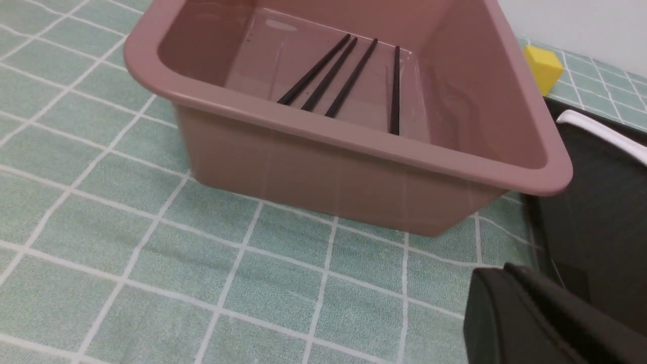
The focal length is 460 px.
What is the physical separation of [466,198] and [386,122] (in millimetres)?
134

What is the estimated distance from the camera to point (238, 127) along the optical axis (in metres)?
0.215

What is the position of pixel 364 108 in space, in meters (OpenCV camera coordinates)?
(0.031, -0.064, 0.367)

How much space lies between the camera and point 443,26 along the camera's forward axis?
1.366 feet

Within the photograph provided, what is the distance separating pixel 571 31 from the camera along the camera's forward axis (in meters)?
0.558

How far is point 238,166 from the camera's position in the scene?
9.63 inches

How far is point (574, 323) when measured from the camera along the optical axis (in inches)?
3.54

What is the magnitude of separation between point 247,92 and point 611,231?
0.292 metres

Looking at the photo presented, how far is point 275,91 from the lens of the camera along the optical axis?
35.0 cm

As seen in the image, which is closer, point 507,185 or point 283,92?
point 507,185

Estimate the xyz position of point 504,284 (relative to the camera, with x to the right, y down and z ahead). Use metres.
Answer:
(0.041, 0.022, 0.104)

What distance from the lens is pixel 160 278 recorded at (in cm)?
22.3

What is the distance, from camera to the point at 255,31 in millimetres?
398

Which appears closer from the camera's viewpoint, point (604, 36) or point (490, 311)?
point (490, 311)

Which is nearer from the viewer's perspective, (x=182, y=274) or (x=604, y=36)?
(x=182, y=274)

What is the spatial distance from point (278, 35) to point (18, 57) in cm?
19.8

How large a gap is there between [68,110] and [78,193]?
68 mm

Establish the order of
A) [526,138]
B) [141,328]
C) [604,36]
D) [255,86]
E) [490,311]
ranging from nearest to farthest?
[490,311]
[141,328]
[526,138]
[255,86]
[604,36]

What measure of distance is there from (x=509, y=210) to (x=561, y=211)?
3.4cm

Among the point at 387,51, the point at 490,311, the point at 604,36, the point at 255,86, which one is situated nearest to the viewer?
the point at 490,311

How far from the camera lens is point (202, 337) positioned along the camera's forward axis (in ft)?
0.688

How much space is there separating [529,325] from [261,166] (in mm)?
173

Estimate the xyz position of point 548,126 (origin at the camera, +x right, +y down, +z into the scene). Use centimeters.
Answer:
(12.5, -3.5, 25.7)
